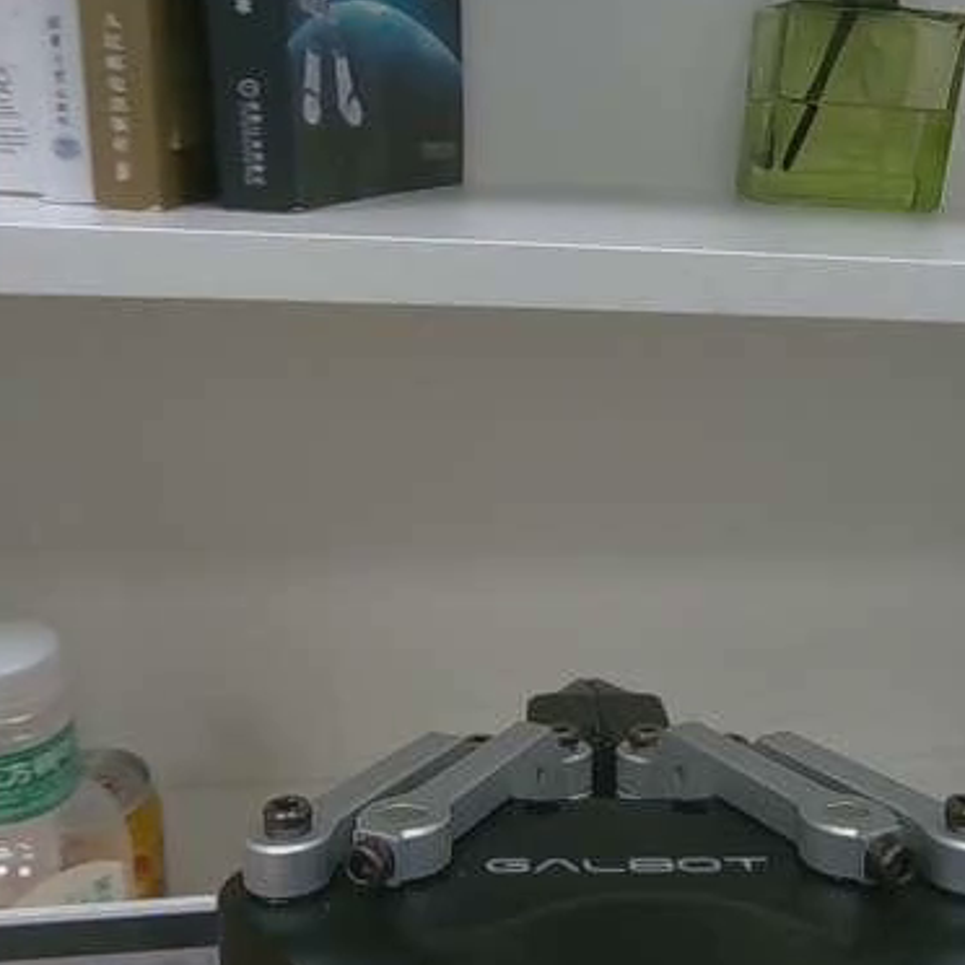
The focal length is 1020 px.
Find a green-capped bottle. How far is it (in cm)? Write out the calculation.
Location: (857, 73)
Edge pixels: (750, 61), (962, 83)
Size in the image = √((962 - 750)² + (83 - 61)²) = 213 px
Physical size ≈ 9.8 cm
Depth = focal length × physical size / size in the image = 1020 × 9.8 / 213 = 46.9 cm
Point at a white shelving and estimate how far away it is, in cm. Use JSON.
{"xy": [424, 247], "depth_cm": 26.7}
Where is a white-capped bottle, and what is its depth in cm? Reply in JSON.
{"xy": [32, 836], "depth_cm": 33.9}
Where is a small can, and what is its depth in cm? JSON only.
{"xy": [118, 761], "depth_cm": 46.3}
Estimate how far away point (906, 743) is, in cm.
65.0
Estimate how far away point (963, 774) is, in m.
0.637
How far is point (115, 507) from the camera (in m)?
0.519
